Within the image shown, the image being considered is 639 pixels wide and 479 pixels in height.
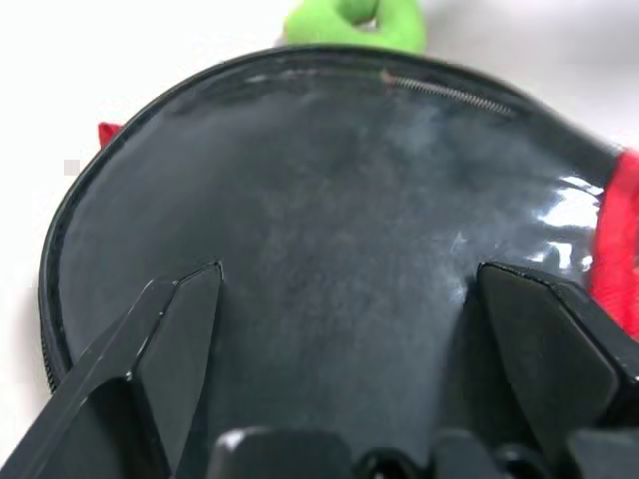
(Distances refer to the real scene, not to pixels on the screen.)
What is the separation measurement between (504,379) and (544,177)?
7.0 cm

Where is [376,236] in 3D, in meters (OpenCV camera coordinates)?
(0.017, -0.002, 0.116)

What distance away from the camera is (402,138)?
0.141 metres

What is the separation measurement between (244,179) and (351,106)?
0.177 feet

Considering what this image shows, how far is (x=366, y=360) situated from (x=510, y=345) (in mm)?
32

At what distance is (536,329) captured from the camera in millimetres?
76

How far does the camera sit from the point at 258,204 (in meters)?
0.124

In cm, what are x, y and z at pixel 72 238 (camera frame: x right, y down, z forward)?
(-7.1, -0.1, 11.2)

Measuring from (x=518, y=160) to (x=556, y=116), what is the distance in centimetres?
2.9

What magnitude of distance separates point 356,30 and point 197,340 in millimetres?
175

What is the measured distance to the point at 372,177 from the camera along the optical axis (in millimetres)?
130

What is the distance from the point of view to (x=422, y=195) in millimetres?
125

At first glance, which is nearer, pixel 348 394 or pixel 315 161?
pixel 348 394

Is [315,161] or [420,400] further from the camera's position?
[315,161]

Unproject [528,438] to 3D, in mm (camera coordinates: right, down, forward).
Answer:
(43, 41, 81)

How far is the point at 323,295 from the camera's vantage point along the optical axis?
0.347ft

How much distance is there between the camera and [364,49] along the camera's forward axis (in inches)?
6.44

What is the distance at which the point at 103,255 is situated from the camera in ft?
0.358

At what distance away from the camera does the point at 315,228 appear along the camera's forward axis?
11.9 centimetres
